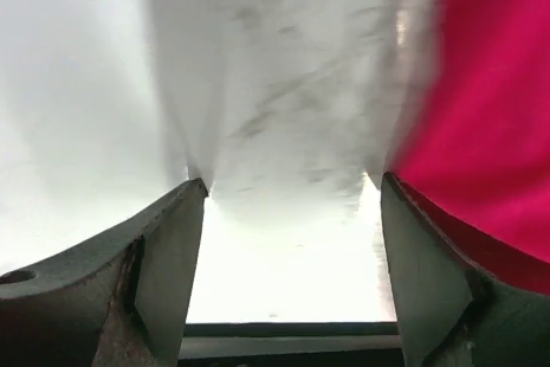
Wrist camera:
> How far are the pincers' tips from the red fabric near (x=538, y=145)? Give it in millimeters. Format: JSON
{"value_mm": 76}
